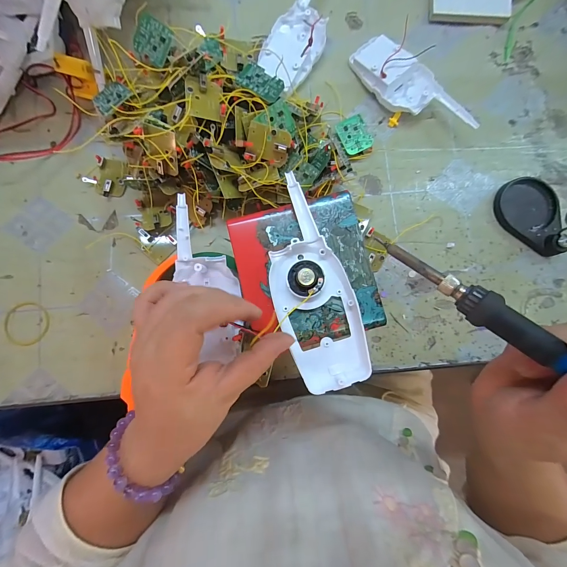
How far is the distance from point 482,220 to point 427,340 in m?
0.156

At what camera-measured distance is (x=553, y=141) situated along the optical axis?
341mm

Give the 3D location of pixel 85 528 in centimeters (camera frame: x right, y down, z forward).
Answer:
(-14.8, 18.3, 21.2)

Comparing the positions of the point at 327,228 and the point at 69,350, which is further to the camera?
the point at 69,350

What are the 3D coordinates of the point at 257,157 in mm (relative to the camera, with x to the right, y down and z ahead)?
(-26, -126, 284)

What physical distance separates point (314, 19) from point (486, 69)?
0.737ft

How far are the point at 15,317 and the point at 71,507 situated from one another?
216 millimetres

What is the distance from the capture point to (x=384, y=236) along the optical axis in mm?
326

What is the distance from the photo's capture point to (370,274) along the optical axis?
0.229 m

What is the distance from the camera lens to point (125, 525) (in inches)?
8.97

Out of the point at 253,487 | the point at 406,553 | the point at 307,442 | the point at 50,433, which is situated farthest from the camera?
the point at 50,433

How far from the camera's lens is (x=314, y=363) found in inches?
8.45

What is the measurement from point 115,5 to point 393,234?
370 millimetres

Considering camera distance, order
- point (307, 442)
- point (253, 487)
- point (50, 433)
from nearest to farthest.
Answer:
point (253, 487) < point (307, 442) < point (50, 433)

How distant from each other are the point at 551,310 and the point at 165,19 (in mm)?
575

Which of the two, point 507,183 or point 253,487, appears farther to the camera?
point 507,183

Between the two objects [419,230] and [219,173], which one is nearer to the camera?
[219,173]

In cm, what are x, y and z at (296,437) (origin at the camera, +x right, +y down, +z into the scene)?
(1.2, 14.7, 27.0)

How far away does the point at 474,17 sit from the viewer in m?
0.349

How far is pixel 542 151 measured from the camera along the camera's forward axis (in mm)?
340

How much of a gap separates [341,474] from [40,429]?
441 mm

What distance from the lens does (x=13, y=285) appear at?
1.049 feet

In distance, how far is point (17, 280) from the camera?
32.1 cm
